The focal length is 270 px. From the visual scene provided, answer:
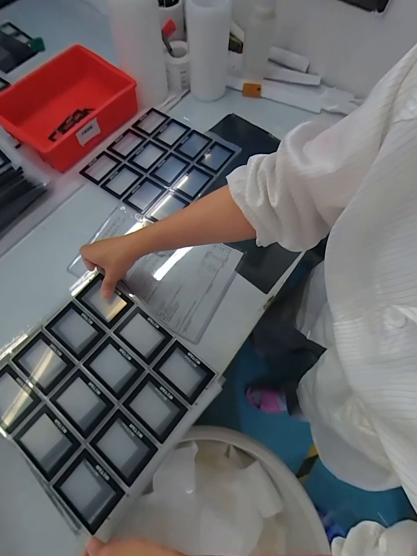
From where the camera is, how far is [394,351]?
23.9cm

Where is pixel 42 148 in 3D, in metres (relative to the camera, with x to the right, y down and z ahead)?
(-0.362, -0.284, 0.585)

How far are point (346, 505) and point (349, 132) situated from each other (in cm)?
117.3

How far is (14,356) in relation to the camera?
17.76 inches

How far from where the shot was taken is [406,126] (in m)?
0.174

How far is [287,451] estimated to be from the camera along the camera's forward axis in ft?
3.777

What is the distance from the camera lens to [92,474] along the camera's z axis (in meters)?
0.403

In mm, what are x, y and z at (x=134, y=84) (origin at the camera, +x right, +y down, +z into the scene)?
(-182, -478, 660)

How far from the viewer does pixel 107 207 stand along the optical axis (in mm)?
619

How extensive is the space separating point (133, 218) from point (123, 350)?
0.297 m

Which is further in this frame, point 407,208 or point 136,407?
point 136,407

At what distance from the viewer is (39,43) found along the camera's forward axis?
2.702ft

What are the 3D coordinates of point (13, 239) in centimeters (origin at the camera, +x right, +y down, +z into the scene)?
(-44.7, -9.1, 61.9)

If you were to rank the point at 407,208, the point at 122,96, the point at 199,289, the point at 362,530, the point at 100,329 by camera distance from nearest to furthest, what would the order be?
the point at 407,208
the point at 362,530
the point at 100,329
the point at 199,289
the point at 122,96

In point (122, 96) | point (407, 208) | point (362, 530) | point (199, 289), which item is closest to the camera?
point (407, 208)

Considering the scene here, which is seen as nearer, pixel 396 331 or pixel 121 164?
pixel 396 331

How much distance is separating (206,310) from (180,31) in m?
0.780

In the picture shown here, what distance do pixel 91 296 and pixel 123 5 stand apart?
64.0 centimetres

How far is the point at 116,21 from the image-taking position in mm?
637

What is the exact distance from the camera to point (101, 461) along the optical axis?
0.407 m

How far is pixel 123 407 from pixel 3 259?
0.408m

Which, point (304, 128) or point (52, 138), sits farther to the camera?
point (52, 138)

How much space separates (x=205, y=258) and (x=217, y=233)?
16.1cm
